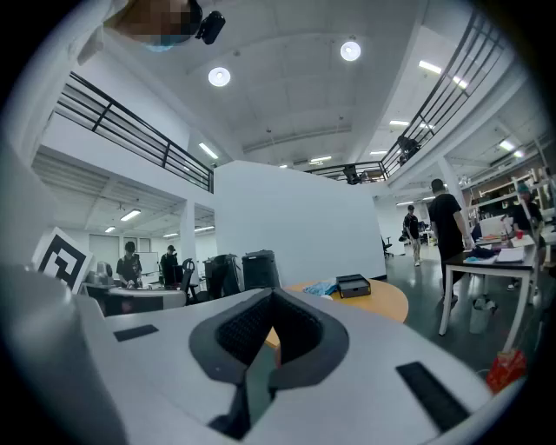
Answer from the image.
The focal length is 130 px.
Query: Can you tell how far the spot at pixel (x=377, y=122) is from the camera? Roughly is fine.
Result: Estimated at 3.0 m.
Query: Could you check if the spot at pixel (x=354, y=263) is closer to the camera than 2 m? True or false?
Result: False.
Query: In three-dimensional space, how far apart are the spot at pixel (x=228, y=215) and the spot at pixel (x=303, y=250)? Roughly is fine.
Result: My estimate is 1.8 m.
Query: Depth reading at the spot at pixel (x=182, y=140)? Roughly is fine.
Result: Depth: 2.5 m.
Query: The spot at pixel (x=250, y=316) and the spot at pixel (x=228, y=215): which one is nearer to the camera?
Result: It's the spot at pixel (x=250, y=316).
Query: farther from camera: the spot at pixel (x=241, y=170) or the spot at pixel (x=303, y=250)?
Result: It's the spot at pixel (x=241, y=170).
Query: What's the 3D distance the spot at pixel (x=250, y=316) to the spot at pixel (x=377, y=122)? Roughly is fine.
Result: Best guess: 5.4 m.
